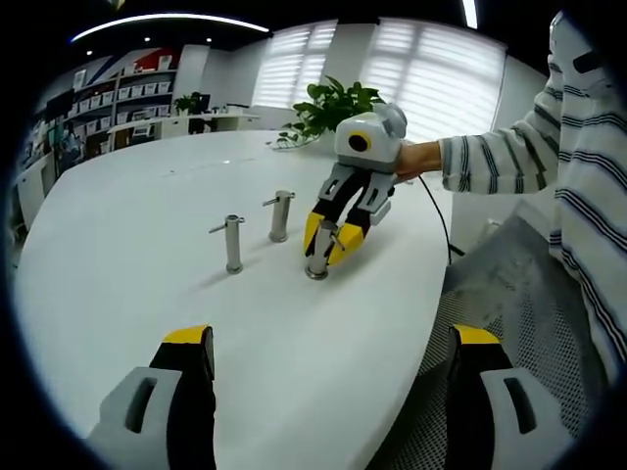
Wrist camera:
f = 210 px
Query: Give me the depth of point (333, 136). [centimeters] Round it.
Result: roughly 77 cm
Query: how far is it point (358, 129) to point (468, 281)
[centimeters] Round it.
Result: roughly 27 cm
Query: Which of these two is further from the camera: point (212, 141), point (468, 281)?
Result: point (212, 141)
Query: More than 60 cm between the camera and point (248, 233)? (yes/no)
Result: no
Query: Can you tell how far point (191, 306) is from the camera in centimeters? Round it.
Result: roughly 15 cm
